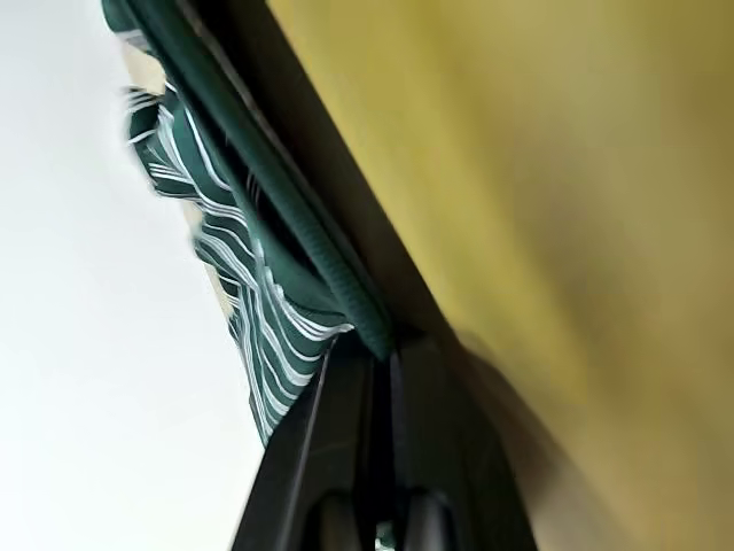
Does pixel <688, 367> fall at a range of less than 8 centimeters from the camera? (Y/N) Y
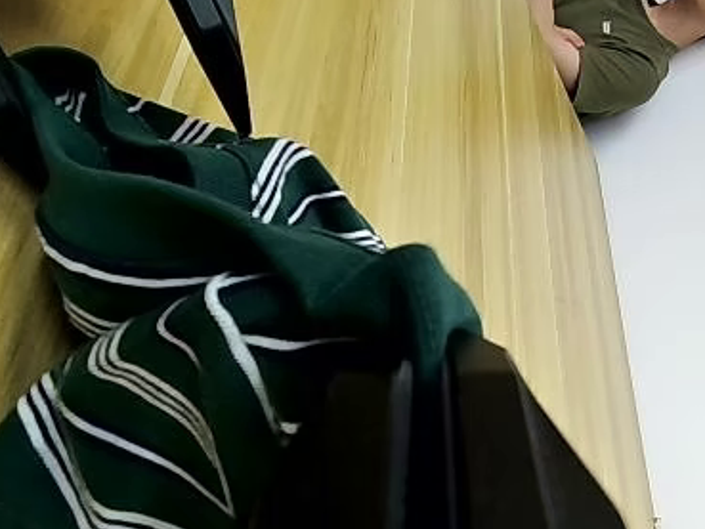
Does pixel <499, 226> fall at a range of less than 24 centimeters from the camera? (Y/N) N
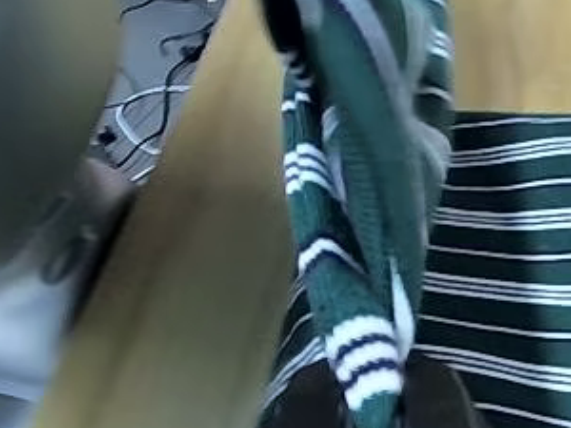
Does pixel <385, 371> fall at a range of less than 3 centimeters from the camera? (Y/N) N
